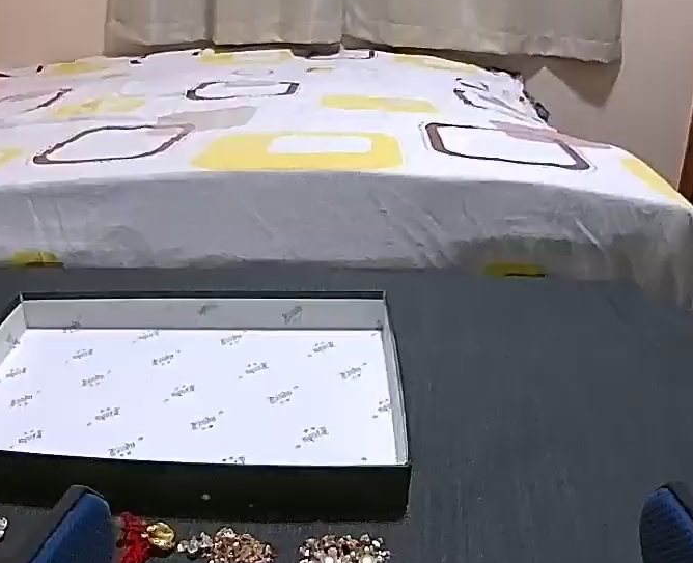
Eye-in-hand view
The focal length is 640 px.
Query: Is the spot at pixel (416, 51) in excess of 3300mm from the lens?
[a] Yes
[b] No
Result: [b] No
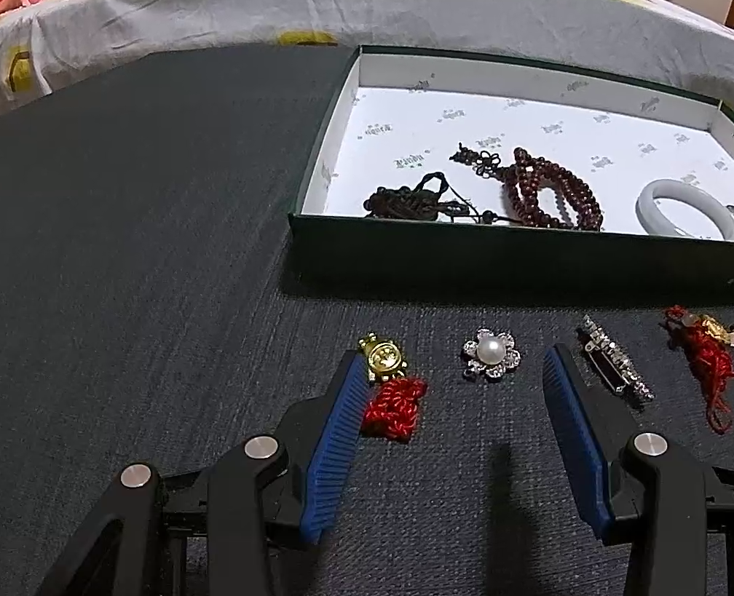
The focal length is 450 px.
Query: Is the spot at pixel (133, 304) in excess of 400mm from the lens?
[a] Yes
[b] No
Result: [b] No
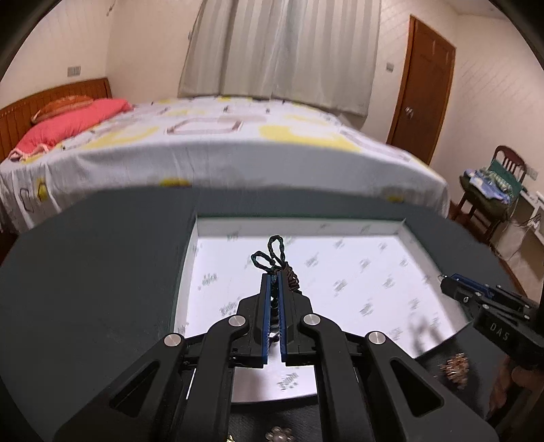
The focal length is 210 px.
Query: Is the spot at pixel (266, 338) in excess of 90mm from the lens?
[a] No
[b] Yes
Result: [a] No
